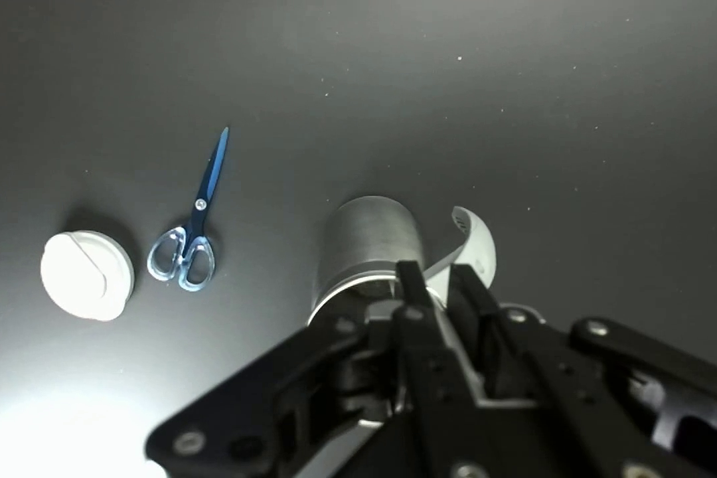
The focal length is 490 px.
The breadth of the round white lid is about 90 mm.
